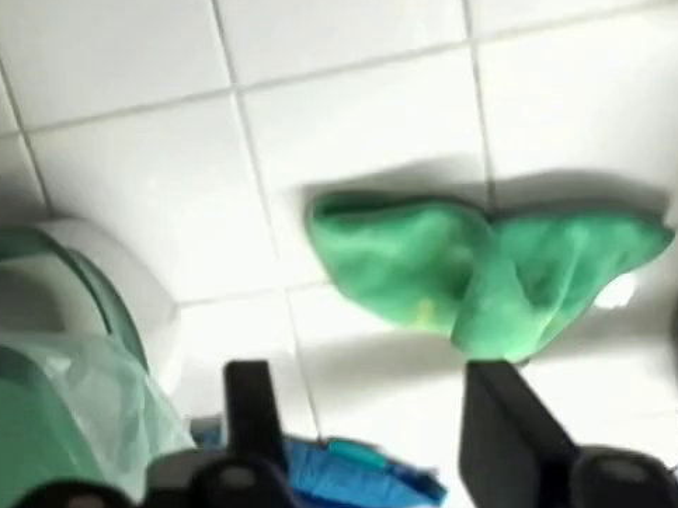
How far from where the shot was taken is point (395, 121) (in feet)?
1.737

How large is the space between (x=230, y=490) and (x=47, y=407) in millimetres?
237

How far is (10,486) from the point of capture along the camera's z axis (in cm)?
34.3

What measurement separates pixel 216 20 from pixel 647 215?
9.28 inches

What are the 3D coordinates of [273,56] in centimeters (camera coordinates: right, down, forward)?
(-3.4, -9.8, 51.8)

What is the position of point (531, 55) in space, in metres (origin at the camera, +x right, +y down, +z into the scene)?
(0.089, -0.094, 0.516)

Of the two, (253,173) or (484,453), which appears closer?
(484,453)

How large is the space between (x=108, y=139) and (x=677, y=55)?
11.01 inches

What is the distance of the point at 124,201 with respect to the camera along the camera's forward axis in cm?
55.2

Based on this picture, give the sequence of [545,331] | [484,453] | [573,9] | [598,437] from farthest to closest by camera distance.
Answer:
[598,437]
[545,331]
[573,9]
[484,453]

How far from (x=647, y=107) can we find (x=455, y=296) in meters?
0.129

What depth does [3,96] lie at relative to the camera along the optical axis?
0.529 meters

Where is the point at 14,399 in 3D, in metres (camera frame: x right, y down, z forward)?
(-0.111, 0.050, 0.340)

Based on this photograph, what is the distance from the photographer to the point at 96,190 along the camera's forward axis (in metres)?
0.550

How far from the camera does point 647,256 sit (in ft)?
1.760

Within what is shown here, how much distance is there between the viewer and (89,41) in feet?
1.690

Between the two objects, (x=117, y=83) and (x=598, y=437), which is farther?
(x=598, y=437)

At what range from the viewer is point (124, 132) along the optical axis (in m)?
0.535

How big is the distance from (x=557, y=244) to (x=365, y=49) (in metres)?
0.135

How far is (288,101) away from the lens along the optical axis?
0.527m

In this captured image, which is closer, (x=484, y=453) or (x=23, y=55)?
(x=484, y=453)

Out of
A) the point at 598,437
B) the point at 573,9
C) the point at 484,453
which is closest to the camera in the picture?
the point at 484,453

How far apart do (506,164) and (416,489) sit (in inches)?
7.47
